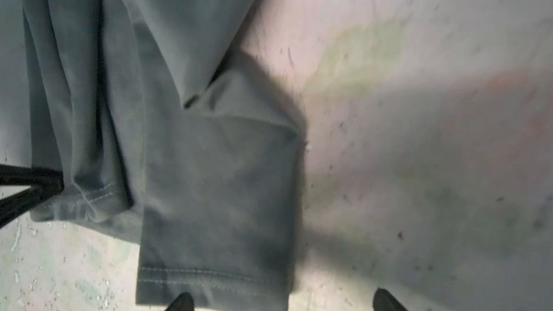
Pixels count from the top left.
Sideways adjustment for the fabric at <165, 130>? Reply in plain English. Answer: 65 mm left, more or less.
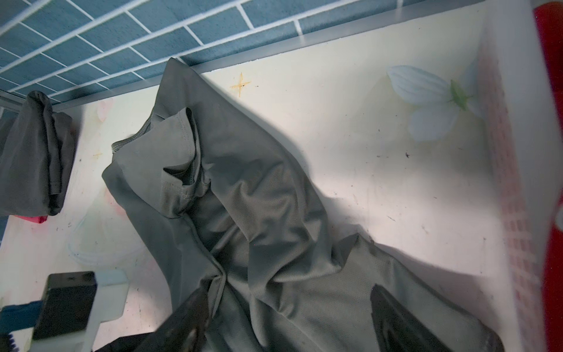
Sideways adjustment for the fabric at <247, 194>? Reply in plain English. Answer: 44 mm left, more or less.
